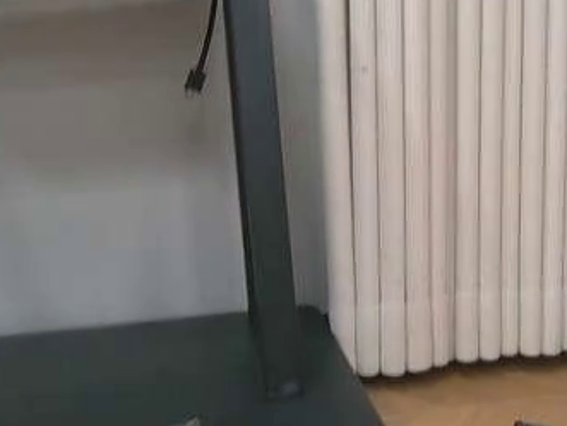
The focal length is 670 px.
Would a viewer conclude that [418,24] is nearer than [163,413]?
No

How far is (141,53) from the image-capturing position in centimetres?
95.0

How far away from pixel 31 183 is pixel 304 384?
0.498 metres

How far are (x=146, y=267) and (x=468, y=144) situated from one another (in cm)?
49.1

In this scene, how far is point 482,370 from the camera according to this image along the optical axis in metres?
0.926

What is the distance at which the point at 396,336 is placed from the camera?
2.861ft

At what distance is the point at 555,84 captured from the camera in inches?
33.01

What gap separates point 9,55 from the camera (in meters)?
0.937

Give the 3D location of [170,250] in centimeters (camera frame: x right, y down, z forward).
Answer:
(-16.5, 5.7, 100.0)

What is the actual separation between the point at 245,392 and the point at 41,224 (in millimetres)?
436

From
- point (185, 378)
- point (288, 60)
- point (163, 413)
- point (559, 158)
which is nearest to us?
point (163, 413)

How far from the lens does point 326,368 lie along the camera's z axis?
0.767m

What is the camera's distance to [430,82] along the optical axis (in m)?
0.837

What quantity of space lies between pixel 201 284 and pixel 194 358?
199mm

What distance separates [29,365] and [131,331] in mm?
142

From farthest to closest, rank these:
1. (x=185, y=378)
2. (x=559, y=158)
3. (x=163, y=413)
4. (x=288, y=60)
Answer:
(x=288, y=60)
(x=559, y=158)
(x=185, y=378)
(x=163, y=413)

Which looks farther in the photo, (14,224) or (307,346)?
(14,224)

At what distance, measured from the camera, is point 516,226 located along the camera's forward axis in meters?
0.866

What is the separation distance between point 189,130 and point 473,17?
0.410 meters

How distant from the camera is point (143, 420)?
67.4 cm

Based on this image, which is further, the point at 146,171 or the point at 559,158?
the point at 146,171

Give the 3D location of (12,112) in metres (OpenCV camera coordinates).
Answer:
(-0.366, -0.135, 0.950)

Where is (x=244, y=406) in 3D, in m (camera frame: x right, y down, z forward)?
(-0.041, 0.202, 0.689)
